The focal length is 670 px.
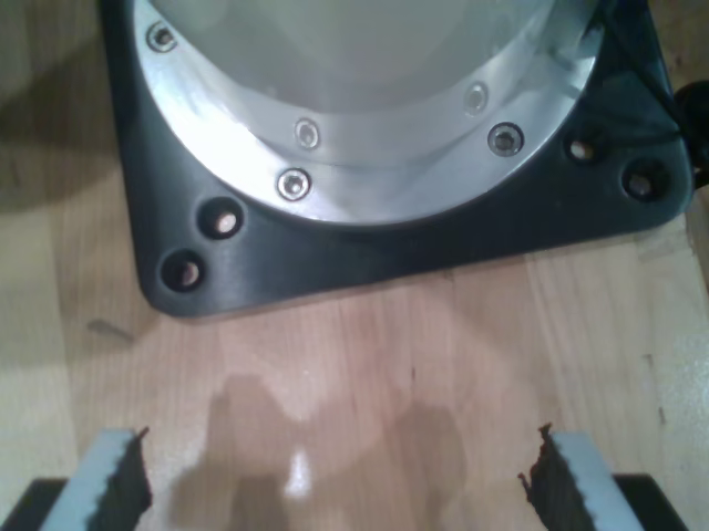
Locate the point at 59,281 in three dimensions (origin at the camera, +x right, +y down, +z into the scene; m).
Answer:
(-0.082, 0.003, 0.187)

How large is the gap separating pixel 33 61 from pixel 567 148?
0.500 ft

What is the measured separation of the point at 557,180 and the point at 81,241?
0.13m

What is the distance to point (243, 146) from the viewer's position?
0.562 feet

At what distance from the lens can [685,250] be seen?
6.84 inches

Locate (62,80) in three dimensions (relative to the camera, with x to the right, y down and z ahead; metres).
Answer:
(-0.084, -0.055, 0.196)

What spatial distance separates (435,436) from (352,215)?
60 millimetres

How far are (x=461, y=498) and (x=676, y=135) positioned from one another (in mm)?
106

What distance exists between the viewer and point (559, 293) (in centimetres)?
17.5

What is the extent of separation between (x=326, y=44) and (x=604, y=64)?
0.10 meters

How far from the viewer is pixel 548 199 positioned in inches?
6.81

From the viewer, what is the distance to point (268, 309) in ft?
0.59

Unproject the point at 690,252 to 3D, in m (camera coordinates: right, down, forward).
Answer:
(0.085, -0.005, 0.174)

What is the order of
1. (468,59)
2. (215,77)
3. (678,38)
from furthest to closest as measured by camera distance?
(678,38)
(215,77)
(468,59)

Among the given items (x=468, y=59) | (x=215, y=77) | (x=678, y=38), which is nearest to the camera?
(x=468, y=59)

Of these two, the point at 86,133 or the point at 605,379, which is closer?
the point at 605,379

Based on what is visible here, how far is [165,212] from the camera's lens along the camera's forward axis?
0.18 m

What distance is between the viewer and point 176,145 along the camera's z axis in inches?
7.19

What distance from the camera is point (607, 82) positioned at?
17.4 cm

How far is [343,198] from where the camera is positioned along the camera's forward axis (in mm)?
167

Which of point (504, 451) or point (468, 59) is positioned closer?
point (468, 59)

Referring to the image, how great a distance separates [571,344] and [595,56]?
7.2cm

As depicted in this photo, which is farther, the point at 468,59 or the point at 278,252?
the point at 278,252
